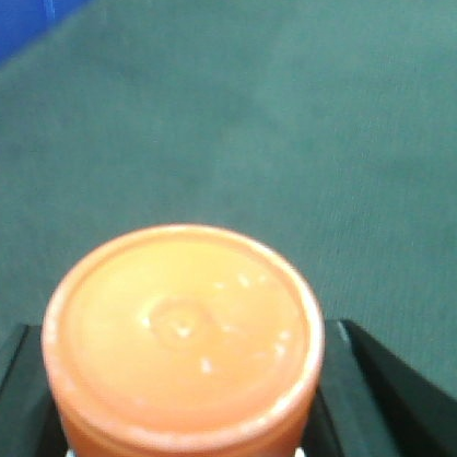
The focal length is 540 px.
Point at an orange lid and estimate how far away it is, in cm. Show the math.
Location: (183, 330)
Edge pixels: (43, 338), (321, 338)
Apparent size = 321 - 43 = 278 px
Real size ~ 4.3 cm
Distance from the camera = focal length * real size / apparent size = 540 * 4.3 / 278 = 8.4 cm
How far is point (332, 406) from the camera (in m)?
0.083
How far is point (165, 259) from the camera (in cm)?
9.5
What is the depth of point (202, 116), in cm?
46.2
